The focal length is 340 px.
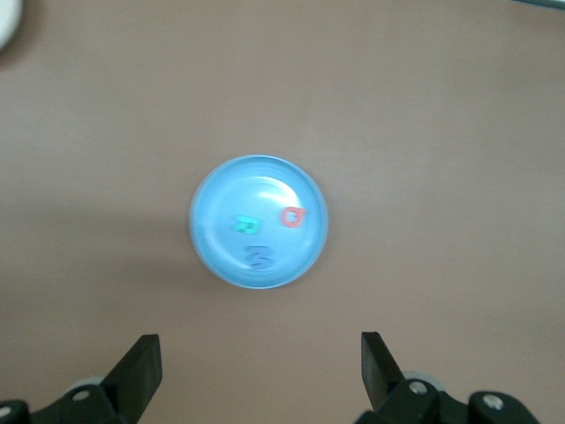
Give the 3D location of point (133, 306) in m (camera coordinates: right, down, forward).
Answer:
(-0.233, 0.143, 0.525)

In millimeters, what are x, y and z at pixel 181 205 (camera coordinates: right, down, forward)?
(-157, -12, 520)

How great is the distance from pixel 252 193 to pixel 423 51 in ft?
1.127

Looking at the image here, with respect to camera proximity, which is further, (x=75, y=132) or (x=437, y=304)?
(x=437, y=304)

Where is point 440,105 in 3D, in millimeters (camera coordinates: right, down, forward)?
(244, -168, 528)

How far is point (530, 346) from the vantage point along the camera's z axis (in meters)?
0.552

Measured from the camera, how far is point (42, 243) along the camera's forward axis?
51.5 cm

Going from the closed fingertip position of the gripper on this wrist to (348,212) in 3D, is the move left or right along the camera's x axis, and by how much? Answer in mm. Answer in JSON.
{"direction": "right", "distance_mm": 110}

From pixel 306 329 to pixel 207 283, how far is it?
0.564 ft

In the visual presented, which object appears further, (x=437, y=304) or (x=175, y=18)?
(x=437, y=304)

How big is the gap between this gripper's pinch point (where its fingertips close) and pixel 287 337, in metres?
0.397

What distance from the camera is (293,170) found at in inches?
19.86

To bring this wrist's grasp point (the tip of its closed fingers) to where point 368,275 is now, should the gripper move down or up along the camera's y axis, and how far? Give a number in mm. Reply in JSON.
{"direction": "down", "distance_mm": 37}

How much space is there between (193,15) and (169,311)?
451 mm

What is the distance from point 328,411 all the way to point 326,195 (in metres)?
0.346

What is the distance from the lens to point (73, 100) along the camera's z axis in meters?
0.507

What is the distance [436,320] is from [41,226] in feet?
2.071

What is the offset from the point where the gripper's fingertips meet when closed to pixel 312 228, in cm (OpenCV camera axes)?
(5.4, -3.7, 35.4)

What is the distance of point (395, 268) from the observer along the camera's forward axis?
53.8 cm

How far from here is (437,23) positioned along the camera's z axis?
522 mm

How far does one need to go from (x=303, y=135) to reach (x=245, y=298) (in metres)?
0.266

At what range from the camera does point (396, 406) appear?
95 millimetres

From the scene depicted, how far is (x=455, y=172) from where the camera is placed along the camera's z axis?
0.534 metres

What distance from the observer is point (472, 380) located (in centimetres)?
55.2
